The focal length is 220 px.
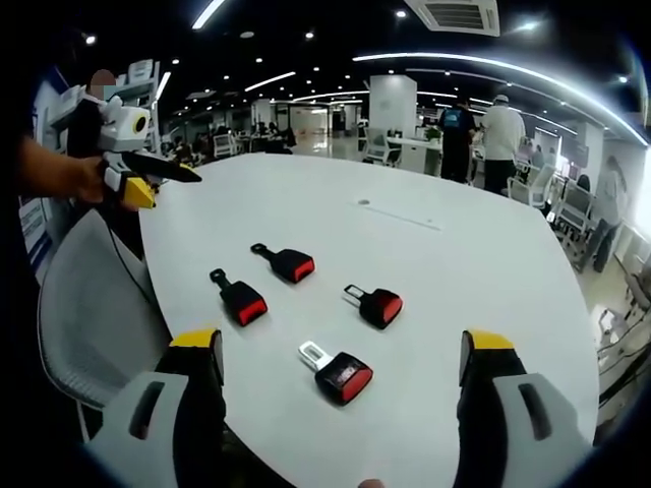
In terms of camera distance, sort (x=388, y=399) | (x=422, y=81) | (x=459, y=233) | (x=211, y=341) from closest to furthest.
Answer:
1. (x=211, y=341)
2. (x=388, y=399)
3. (x=459, y=233)
4. (x=422, y=81)

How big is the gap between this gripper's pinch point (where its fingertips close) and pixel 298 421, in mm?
142

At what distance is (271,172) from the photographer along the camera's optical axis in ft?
3.774

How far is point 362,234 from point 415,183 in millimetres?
586

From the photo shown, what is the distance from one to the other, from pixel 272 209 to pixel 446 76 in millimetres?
6012

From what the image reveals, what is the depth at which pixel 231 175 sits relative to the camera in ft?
3.877

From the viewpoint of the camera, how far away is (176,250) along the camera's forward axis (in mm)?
451

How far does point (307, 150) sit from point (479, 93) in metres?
5.104

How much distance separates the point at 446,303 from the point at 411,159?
3319 millimetres

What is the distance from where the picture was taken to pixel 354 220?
588mm

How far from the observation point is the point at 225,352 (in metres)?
0.237

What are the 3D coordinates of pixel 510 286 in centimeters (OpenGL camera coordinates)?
(36.5, -9.5, -32.5)

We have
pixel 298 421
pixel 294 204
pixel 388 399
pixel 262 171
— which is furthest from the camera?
pixel 262 171

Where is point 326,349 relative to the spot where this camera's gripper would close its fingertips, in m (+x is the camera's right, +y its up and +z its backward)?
(-0.013, -0.079, -0.128)

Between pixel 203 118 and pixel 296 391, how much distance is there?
7844 mm

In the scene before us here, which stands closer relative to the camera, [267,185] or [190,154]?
[267,185]

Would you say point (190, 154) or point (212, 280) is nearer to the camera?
point (212, 280)

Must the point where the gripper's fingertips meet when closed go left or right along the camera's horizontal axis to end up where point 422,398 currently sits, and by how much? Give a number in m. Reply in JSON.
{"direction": "right", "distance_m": 0.099}

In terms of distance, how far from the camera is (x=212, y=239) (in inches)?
19.67

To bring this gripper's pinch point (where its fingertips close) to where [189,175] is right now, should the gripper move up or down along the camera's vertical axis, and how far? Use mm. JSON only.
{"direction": "up", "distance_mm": 159}

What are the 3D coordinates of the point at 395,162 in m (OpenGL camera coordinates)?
(1.007, 1.262, -3.230)

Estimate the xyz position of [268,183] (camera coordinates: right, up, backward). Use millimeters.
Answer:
(-301, 263, -948)

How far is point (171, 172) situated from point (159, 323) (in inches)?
9.93

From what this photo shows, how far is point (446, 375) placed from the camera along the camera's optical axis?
0.202m

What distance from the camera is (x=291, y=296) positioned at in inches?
13.29

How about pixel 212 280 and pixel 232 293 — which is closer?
pixel 232 293

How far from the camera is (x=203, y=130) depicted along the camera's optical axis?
5.402 m
